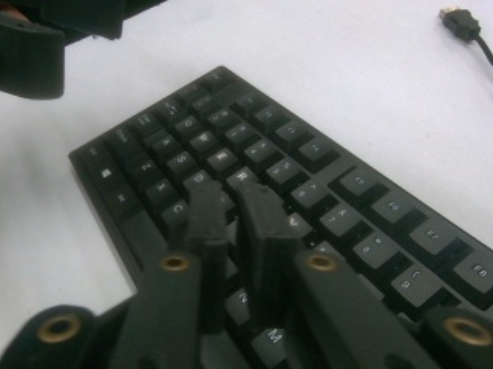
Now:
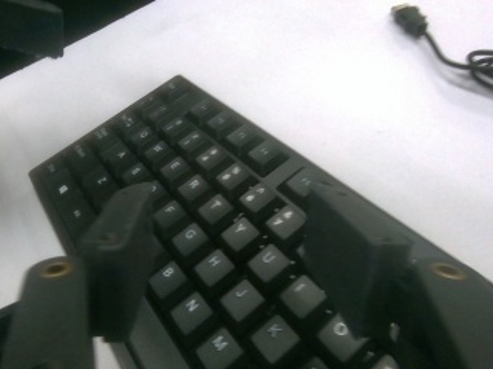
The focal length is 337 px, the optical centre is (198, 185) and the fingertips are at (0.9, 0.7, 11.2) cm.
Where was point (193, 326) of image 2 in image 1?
[246, 317]
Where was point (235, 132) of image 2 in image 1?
[284, 126]
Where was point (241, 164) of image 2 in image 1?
[291, 159]
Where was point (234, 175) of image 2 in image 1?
[284, 169]
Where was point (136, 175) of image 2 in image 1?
[182, 163]
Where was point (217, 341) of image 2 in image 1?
[272, 334]
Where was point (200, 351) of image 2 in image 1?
[254, 342]
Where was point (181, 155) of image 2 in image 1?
[228, 146]
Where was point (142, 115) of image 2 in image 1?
[186, 103]
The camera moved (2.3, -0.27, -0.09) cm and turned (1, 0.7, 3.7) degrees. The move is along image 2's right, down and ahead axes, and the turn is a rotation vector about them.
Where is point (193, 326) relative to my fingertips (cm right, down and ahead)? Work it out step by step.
In image 1: (246, 317)
Lens distortion: small
With the camera's turn undone = (246, 317) rotated by (-1, -0.7, -3.7) degrees = (251, 320)
Disparity in x = 251 - 193 = 58 px
Pixels from centre = 251 - 198 = 53 px
Depth = (focal length × move right - pixels from centre × move ahead) / disparity = (337 × 2.3 - 53 × (-0.09)) / 58 = (775.1 - (-4.77)) / 58 = 779.87 / 58 = 13.4 cm
Right of the camera = (x - centre x) × depth / focal length = (193 - 198) × 13.4 / 337 = -0.2 cm
Down from the camera = (y - centre y) × depth / focal length = (326 - 185) × 13.4 / 337 = 5.6 cm
Offset = (right, down, depth) - fingertips = (-0.2, 5.6, 13.4) - (0.9, 0.7, 11.2) = (-1.1, 4.9, 2.2) cm
Between the fingers? no
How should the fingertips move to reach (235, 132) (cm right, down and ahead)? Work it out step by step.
In image 1: (284, 126)
Lens distortion: small
With the camera's turn undone = (284, 126) rotated by (-1, -0.7, -3.7) degrees = (276, 127)
Disparity in x = 276 - 235 = 41 px
Pixels from centre = 276 - 198 = 78 px
Depth = (focal length × move right - pixels from centre × move ahead) / disparity = (337 × 2.3 - 78 × (-0.09)) / 41 = (775.1 - (-7.02)) / 41 = 782.12 / 41 = 19.1 cm
Right of the camera = (x - centre x) × depth / focal length = (235 - 198) × 19.1 / 337 = 2.1 cm
Down from the camera = (y - centre y) × depth / focal length = (132 - 185) × 19.1 / 337 = -3.0 cm
Offset = (right, down, depth) - fingertips = (2.1, -3.0, 19.1) - (0.9, 0.7, 11.2) = (1.2, -3.7, 7.9) cm
Between the fingers? no
